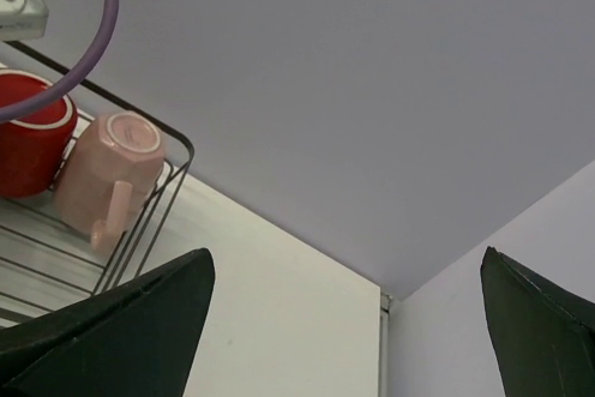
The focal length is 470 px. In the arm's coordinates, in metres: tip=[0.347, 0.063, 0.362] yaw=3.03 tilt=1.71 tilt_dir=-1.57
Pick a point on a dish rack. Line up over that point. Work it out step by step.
Dish rack: at (31, 265)
Where the gripper would land: below the image
Error right in the image ~ -0.115 m
Error up in the image ~ 0.187 m
Image right, in the arm's axes = (cos(yaw), sin(yaw)) = (cos(3.03), sin(3.03)) = (-0.994, 0.111)
Image up, in the arm's axes = (-sin(yaw), cos(yaw)) = (-0.111, -0.994)
Move = error right * image right + error up * image up = -0.115 * (-0.994, 0.111) + 0.187 * (-0.111, -0.994) = (0.094, -0.199) m
New position = tip + move = (0.347, 0.063) + (0.094, -0.199) = (0.441, -0.136) m
Distance to move = sqrt(0.094**2 + (-0.199)**2) = 0.220 m
Lined up before moving (within 0.02 m)? 0.220 >= 0.02, so no
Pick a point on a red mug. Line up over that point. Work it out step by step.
Red mug: at (14, 156)
Where the gripper would land: below the image
Error right in the image ~ -0.167 m
Error up in the image ~ 0.229 m
Image right, in the arm's axes = (cos(yaw), sin(yaw)) = (cos(3.03), sin(3.03)) = (-0.994, 0.111)
Image up, in the arm's axes = (-sin(yaw), cos(yaw)) = (-0.111, -0.994)
Move = error right * image right + error up * image up = -0.167 * (-0.994, 0.111) + 0.229 * (-0.111, -0.994) = (0.141, -0.246) m
New position = tip + move = (0.347, 0.063) + (0.141, -0.246) = (0.488, -0.183) m
Distance to move = sqrt(0.141**2 + (-0.246)**2) = 0.284 m
Lined up before moving (within 0.02 m)? 0.284 >= 0.02, so no
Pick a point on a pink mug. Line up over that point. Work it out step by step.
Pink mug: at (114, 166)
Where the gripper would land: below the image
Error right in the image ~ -0.095 m
Error up in the image ~ 0.235 m
Image right, in the arm's axes = (cos(yaw), sin(yaw)) = (cos(3.03), sin(3.03)) = (-0.994, 0.111)
Image up, in the arm's axes = (-sin(yaw), cos(yaw)) = (-0.111, -0.994)
Move = error right * image right + error up * image up = -0.095 * (-0.994, 0.111) + 0.235 * (-0.111, -0.994) = (0.068, -0.244) m
New position = tip + move = (0.347, 0.063) + (0.068, -0.244) = (0.415, -0.181) m
Distance to move = sqrt(0.068**2 + (-0.244)**2) = 0.253 m
Lined up before moving (within 0.02 m)? 0.253 >= 0.02, so no
